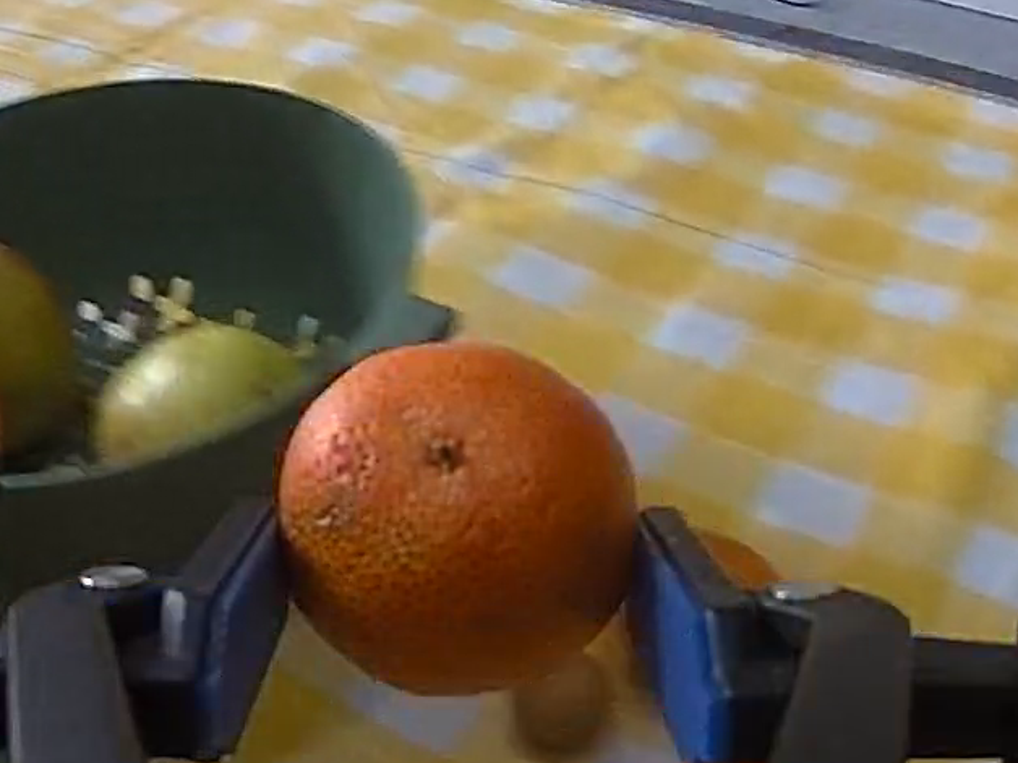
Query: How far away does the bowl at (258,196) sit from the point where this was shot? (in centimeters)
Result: about 40.3 cm
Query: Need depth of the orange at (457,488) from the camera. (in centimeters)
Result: about 12.9 cm
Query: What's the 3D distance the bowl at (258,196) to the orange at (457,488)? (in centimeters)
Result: about 28.5 cm
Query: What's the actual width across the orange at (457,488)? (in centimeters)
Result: about 4.0 cm
